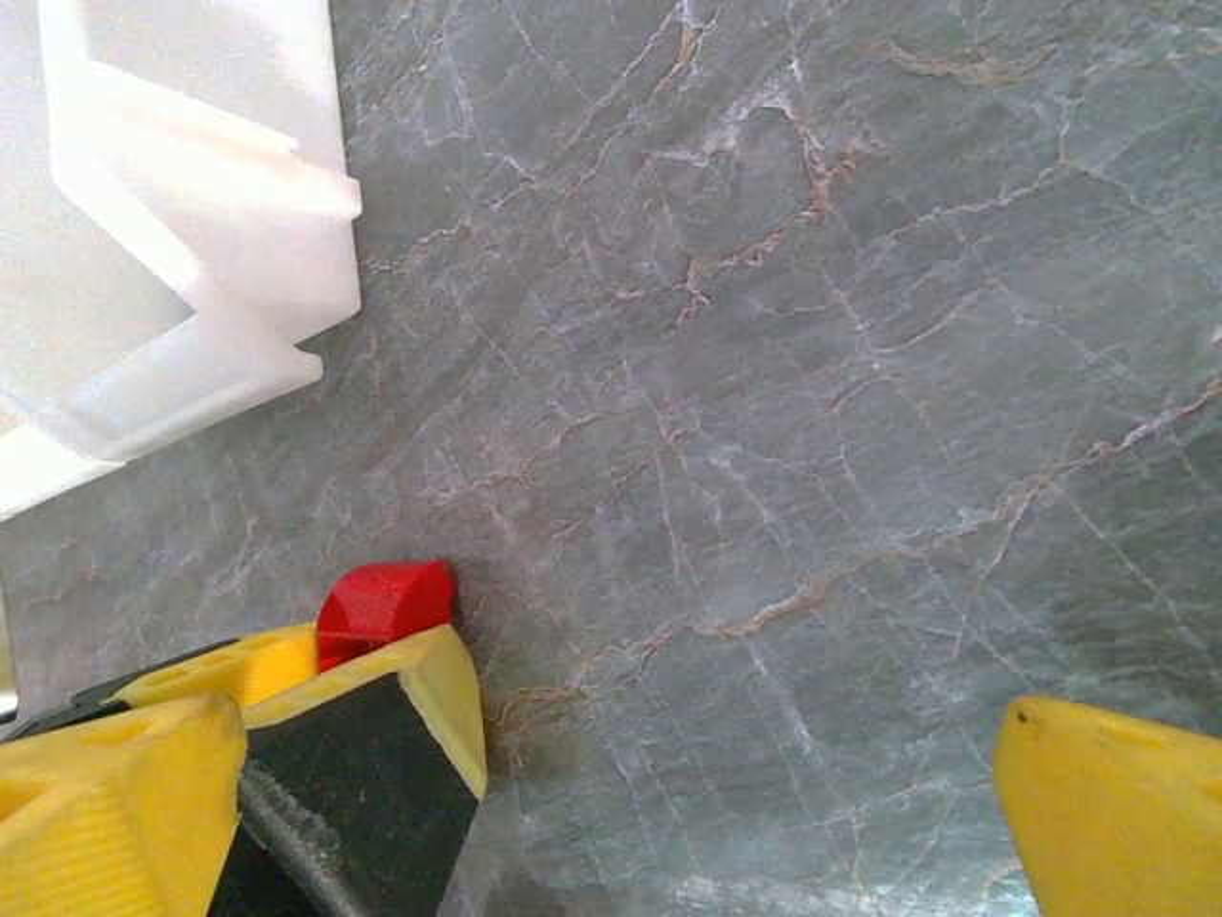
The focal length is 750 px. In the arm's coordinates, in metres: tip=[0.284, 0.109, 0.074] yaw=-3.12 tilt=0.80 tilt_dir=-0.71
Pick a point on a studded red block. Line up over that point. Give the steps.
Studded red block: at (384, 602)
Spot straight below the gripper: (813, 650)
Error right in the picture: about -0.101 m
Error up in the picture: about 0.002 m
Picture right, in the arm's axes = (cos(yaw), sin(yaw)) = (cos(-3.12), sin(-3.12)) = (-1.000, -0.022)
Picture up, in the arm's axes = (-sin(yaw), cos(yaw)) = (0.022, -1.000)
Move = error right * picture right + error up * picture up = -0.101 * (-1.000, -0.022) + 0.002 * (0.022, -1.000) = (0.101, 0.000) m
Goal = tip + move = (0.284, 0.109) + (0.101, 0.000) = (0.385, 0.109) m
Length of the move = sqrt(0.101^2 + 0.000^2) = 0.101 m
Lined up to begin with (within 0.02 m)? 0.101 >= 0.02, so no
